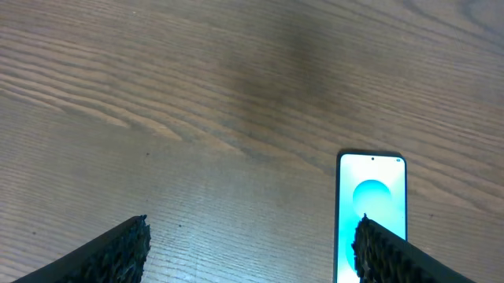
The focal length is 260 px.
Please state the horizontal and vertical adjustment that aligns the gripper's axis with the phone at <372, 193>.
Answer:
right 12.9 centimetres; down 10.0 centimetres
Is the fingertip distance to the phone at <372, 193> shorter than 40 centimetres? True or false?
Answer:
true
